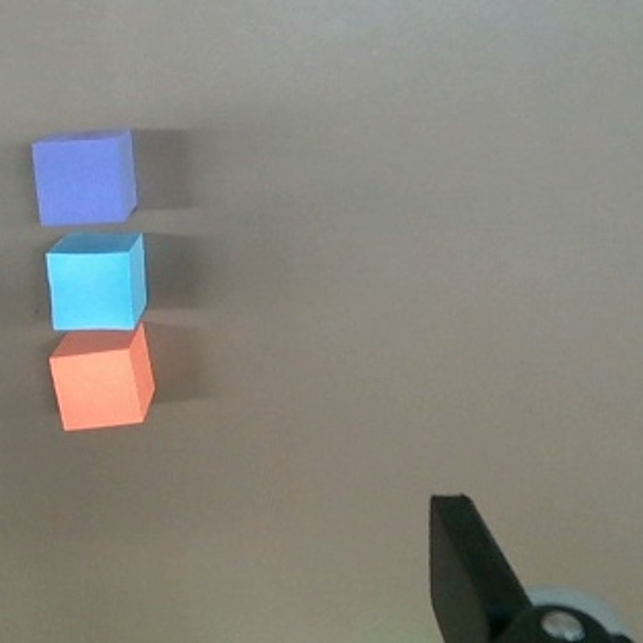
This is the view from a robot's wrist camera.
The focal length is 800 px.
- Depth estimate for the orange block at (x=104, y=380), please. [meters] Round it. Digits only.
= 0.60
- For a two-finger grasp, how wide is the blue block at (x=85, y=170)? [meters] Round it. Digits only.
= 0.07
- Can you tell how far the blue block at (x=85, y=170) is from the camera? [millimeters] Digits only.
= 550
